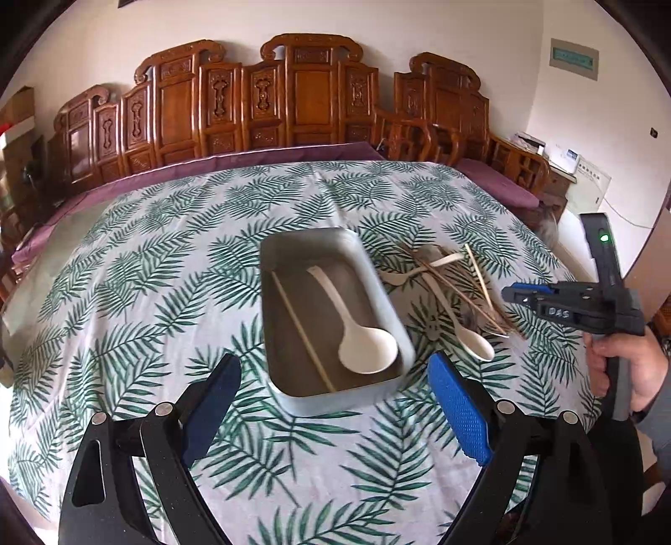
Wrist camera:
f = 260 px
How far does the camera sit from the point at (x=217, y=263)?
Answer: I'd say 34.6 cm.
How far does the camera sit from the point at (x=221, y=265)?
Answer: I'd say 34.3 cm.
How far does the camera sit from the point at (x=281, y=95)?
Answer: I'd say 99.9 cm.
